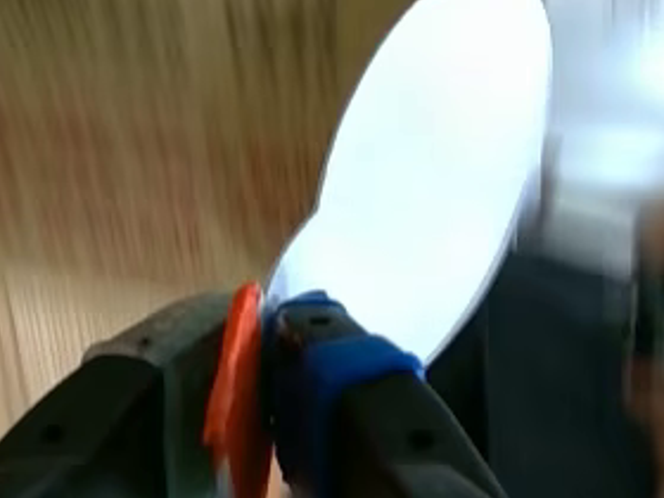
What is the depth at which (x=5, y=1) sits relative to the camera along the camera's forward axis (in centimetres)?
16.1

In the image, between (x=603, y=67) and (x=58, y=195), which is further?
(x=603, y=67)

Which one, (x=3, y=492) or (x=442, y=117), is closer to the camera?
(x=3, y=492)

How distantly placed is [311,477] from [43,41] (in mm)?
102

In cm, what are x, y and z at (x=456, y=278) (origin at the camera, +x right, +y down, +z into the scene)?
(2.5, 0.6, 18.7)

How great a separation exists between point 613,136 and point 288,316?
2.800 meters

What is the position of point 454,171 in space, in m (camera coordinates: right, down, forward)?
(0.023, -0.014, 0.174)

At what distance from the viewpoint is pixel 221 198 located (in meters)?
0.173

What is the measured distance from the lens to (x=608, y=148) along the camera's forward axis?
2.776 m

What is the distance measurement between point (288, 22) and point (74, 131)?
49mm

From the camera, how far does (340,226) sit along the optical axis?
0.160 meters

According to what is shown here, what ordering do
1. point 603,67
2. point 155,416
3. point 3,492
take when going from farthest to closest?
point 603,67
point 155,416
point 3,492

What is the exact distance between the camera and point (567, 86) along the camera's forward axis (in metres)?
2.759

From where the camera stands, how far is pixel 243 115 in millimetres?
162

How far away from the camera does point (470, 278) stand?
190 mm

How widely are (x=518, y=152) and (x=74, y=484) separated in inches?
4.97

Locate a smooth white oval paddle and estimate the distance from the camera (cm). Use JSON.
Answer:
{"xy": [432, 183], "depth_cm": 17.3}

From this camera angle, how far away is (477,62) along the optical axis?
0.161 meters
